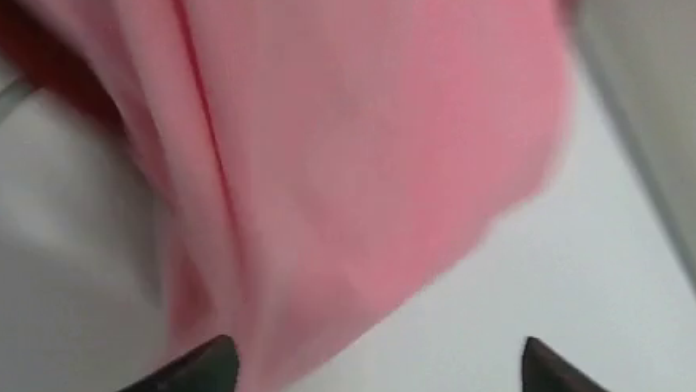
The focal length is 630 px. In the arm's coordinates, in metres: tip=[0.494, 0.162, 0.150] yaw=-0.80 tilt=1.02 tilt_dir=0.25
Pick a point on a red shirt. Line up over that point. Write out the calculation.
Red shirt: pixel (21, 24)
Going straight down, the gripper lands at: (218, 315)
Offset right in the image ≈ -0.055 m
Offset up in the image ≈ 0.098 m
Image right, in the arm's axes = (cos(yaw), sin(yaw)) = (cos(-0.80), sin(-0.80)) = (0.697, -0.717)
Image up, in the arm's axes = (-sin(yaw), cos(yaw)) = (0.717, 0.697)
Move = offset right × image right + offset up × image up = -0.055 × (0.697, -0.717) + 0.098 × (0.717, 0.697) = (0.032, 0.108) m
Target = tip + move = (0.494, 0.162) + (0.032, 0.108) = (0.526, 0.270) m
Distance to move = √(0.032² + 0.108²) = 0.113 m
Lined up before the move (within 0.02 m)? 0.113 ≥ 0.02, so no
